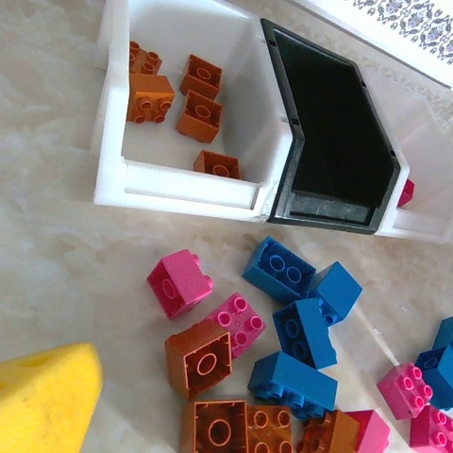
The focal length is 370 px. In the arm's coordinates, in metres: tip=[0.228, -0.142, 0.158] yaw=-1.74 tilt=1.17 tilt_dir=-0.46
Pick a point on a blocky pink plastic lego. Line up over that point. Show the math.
Blocky pink plastic lego: at (178, 283)
Spot straight below the gripper: (129, 429)
Gap right in the picture ≈ 0.003 m
Gap up in the picture ≈ 0.073 m
Picture right, in the arm's axes = (cos(yaw), sin(yaw)) = (cos(-1.74), sin(-1.74)) = (-0.168, -0.986)
Picture up, in the arm's axes = (-sin(yaw), cos(yaw)) = (0.986, -0.168)
Move = gap right × picture right + gap up × picture up = 0.003 × (-0.168, -0.986) + 0.073 × (0.986, -0.168) = (0.071, -0.015) m
Target = tip + move = (0.228, -0.142) + (0.071, -0.015) = (0.299, -0.157) m
Distance to move = √(0.071² + (-0.015)²) = 0.073 m
Lined up to begin with (within 0.02 m)? 0.073 ≥ 0.02, so no
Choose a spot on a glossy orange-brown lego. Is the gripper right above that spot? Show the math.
Glossy orange-brown lego: at (197, 353)
Spot straight below the gripper: (129, 429)
Gap right in the picture ≈ 0.022 m
Gap up in the picture ≈ 0.038 m
Picture right, in the arm's axes = (cos(yaw), sin(yaw)) = (cos(-1.74), sin(-1.74)) = (-0.168, -0.986)
Picture up, in the arm's axes = (-sin(yaw), cos(yaw)) = (0.986, -0.168)
Move = gap right × picture right + gap up × picture up = 0.022 × (-0.168, -0.986) + 0.038 × (0.986, -0.168) = (0.034, -0.028) m
Target = tip + move = (0.228, -0.142) + (0.034, -0.028) = (0.262, -0.170) m
Distance to move = √(0.034² + (-0.028)²) = 0.044 m
Lined up (within 0.02 m)? 0.044 ≥ 0.02, so no
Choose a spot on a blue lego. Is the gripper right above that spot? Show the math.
Blue lego: at (283, 381)
Spot straight below the gripper: (129, 429)
Gap right in the picture ≈ 0.075 m
Gap up in the picture ≈ 0.029 m
Picture right, in the arm's axes = (cos(yaw), sin(yaw)) = (cos(-1.74), sin(-1.74)) = (-0.168, -0.986)
Picture up, in the arm's axes = (-sin(yaw), cos(yaw)) = (0.986, -0.168)
Move = gap right × picture right + gap up × picture up = 0.075 × (-0.168, -0.986) + 0.029 × (0.986, -0.168) = (0.016, -0.079) m
Target = tip + move = (0.228, -0.142) + (0.016, -0.079) = (0.244, -0.221) m
Distance to move = √(0.016² + (-0.079)²) = 0.081 m
Lined up (within 0.02 m)? 0.081 ≥ 0.02, so no
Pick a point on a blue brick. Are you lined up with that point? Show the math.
Blue brick: at (302, 330)
Spot straight below the gripper: (129, 429)
Gap right in the picture ≈ 0.095 m
Gap up in the picture ≈ 0.067 m
Picture right, in the arm's axes = (cos(yaw), sin(yaw)) = (cos(-1.74), sin(-1.74)) = (-0.168, -0.986)
Picture up, in the arm's axes = (-sin(yaw), cos(yaw)) = (0.986, -0.168)
Move = gap right × picture right + gap up × picture up = 0.095 × (-0.168, -0.986) + 0.067 × (0.986, -0.168) = (0.050, -0.105) m
Target = tip + move = (0.228, -0.142) + (0.050, -0.105) = (0.278, -0.247) m
Distance to move = √(0.050² + (-0.105)²) = 0.116 m
Lined up (within 0.02 m)? 0.116 ≥ 0.02, so no
